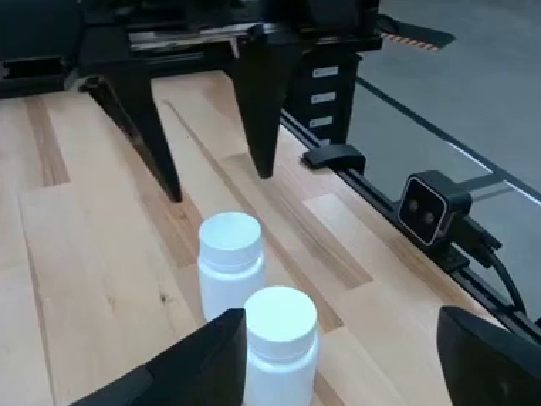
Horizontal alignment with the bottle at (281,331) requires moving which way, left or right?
left

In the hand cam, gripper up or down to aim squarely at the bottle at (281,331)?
down

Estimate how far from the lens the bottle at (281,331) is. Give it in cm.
approx. 21.2 cm

